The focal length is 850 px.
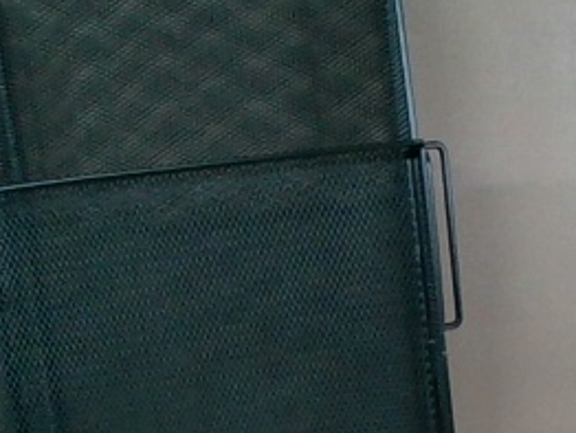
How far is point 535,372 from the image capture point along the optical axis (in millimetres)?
543

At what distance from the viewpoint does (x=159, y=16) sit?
54.3 cm

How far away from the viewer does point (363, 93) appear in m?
0.540

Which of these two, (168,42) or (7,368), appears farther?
(168,42)

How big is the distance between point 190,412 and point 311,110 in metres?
0.202

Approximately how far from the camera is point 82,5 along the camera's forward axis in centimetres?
54.5

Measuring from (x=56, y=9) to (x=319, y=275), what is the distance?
0.759ft

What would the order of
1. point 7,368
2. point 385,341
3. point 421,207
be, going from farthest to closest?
1. point 385,341
2. point 7,368
3. point 421,207

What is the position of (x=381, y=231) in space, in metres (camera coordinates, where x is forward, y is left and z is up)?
(0.476, -0.053, -0.009)

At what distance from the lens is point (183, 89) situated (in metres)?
0.545

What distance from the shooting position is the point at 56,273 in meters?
0.504

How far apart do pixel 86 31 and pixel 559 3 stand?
294 mm

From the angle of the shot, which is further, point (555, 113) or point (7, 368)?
point (555, 113)

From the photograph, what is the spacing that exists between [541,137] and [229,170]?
229mm

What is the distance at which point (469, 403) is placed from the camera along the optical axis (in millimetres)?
546

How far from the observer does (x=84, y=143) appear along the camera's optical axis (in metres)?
0.549

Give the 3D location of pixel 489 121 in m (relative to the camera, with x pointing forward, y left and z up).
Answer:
(0.540, -0.128, 0.059)

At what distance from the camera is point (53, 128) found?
550mm

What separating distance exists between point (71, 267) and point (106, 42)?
14.2 centimetres

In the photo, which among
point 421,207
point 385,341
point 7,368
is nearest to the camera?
point 421,207

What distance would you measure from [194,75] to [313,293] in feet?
0.510

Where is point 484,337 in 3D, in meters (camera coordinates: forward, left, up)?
(0.544, -0.128, -0.079)

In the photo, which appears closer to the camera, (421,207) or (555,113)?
(421,207)
